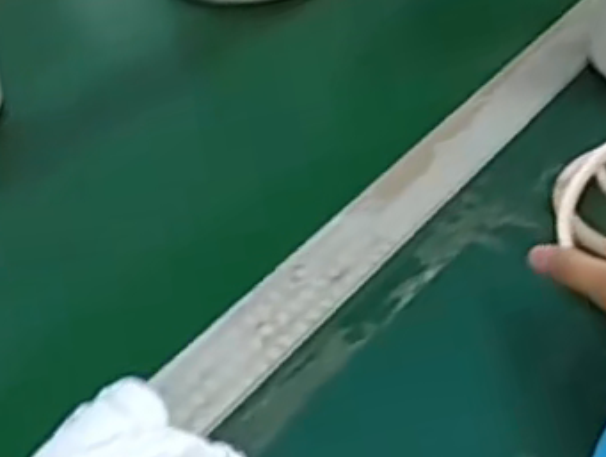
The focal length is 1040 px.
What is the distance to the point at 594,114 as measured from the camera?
66.8 cm

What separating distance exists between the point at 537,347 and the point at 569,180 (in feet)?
0.421

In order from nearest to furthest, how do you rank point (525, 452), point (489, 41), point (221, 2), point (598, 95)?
1. point (525, 452)
2. point (598, 95)
3. point (221, 2)
4. point (489, 41)

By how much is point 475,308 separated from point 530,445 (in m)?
0.084

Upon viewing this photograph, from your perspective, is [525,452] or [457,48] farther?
[457,48]

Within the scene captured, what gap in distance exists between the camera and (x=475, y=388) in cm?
48.2

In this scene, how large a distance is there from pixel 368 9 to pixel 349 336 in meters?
0.614

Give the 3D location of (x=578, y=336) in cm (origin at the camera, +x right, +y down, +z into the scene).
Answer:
(12.8, 5.0, 49.3)

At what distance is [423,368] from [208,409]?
102 millimetres

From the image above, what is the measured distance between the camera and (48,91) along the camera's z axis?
0.739m

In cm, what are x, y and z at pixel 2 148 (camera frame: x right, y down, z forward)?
(-20.7, -5.5, 70.9)

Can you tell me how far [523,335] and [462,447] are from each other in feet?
0.225

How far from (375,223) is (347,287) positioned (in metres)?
0.054

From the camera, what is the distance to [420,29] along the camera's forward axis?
1.047m

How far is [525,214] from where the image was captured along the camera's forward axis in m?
0.583

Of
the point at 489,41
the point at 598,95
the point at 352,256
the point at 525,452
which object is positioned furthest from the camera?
the point at 489,41

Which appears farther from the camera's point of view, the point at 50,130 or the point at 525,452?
the point at 50,130

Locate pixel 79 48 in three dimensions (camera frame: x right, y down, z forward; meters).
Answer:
(-0.172, -0.138, 0.793)

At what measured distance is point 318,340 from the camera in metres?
0.513

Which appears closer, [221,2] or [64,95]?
[64,95]

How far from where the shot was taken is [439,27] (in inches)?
40.89

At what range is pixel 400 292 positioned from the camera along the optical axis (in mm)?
542

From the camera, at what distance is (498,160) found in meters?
0.632
